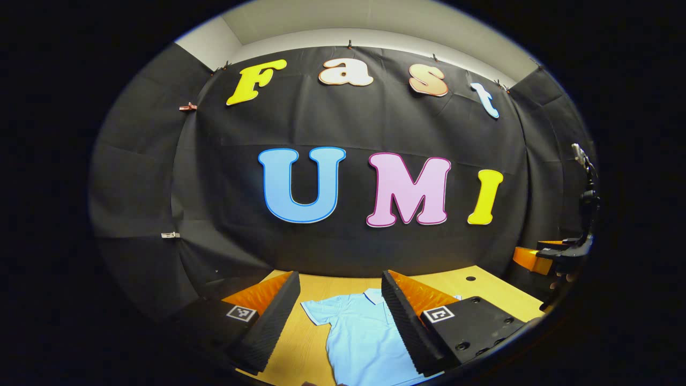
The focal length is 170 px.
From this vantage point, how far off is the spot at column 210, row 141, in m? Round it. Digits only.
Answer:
0.57
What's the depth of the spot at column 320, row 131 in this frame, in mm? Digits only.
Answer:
610
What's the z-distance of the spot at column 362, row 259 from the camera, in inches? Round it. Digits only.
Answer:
27
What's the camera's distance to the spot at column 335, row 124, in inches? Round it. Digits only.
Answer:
24
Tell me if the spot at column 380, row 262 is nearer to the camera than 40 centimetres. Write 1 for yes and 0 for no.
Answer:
0
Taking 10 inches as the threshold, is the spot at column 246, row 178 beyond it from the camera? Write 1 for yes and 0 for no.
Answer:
1
